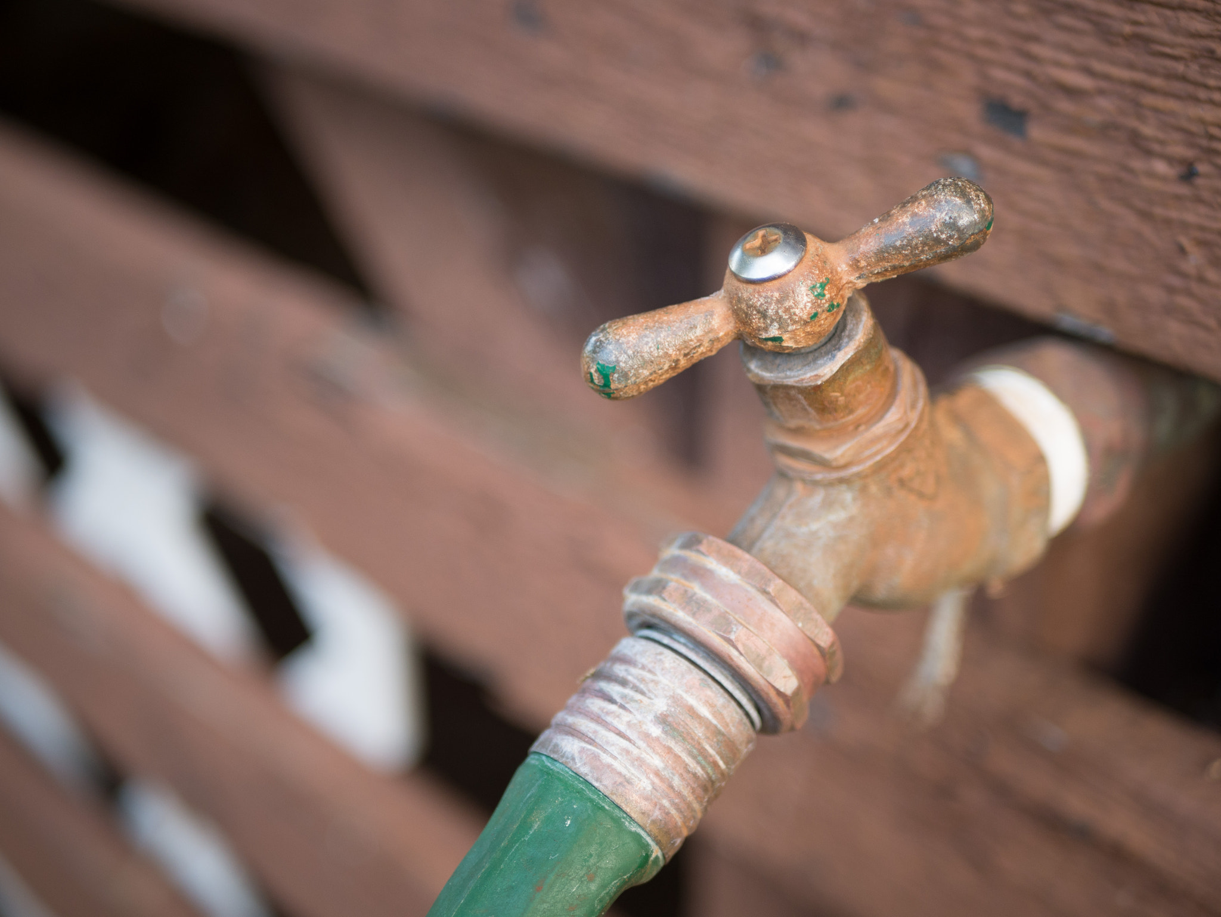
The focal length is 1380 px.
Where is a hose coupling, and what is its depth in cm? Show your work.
Pixel: (693, 684)
Opposite edges: (609, 796), (775, 576)
Span in pixels = √((775 − 609)² + (796 − 576)²) = 276 px
Real span ≈ 4.2 cm
Depth = focal length × real span ÷ span in pixels = 1380 × 4.2 ÷ 276 = 21.0 cm
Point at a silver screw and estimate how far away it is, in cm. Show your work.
Pixel: (767, 251)
Opposite edges: (729, 269), (805, 236)
Span in pixels = √((805 − 729)² + (269 − 236)²) = 83 px
Real span ≈ 1.2 cm
Depth = focal length × real span ÷ span in pixels = 1380 × 1.2 ÷ 83 = 20.0 cm
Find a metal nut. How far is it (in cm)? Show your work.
Pixel: (739, 623)
Opposite edges: (658, 562), (820, 684)
Span in pixels = √((820 − 658)² + (684 − 562)²) = 203 px
Real span ≈ 3.1 cm
Depth = focal length × real span ÷ span in pixels = 1380 × 3.1 ÷ 203 = 21.1 cm
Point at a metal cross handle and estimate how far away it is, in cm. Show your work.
Pixel: (786, 288)
Opposite edges: (585, 376), (988, 200)
Span in pixels = √((988 − 585)² + (376 − 200)²) = 440 px
Real span ≈ 6.2 cm
Depth = focal length × real span ÷ span in pixels = 1380 × 6.2 ÷ 440 = 19.4 cm
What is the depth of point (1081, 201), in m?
0.24
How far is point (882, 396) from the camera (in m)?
0.21
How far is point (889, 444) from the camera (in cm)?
21.9
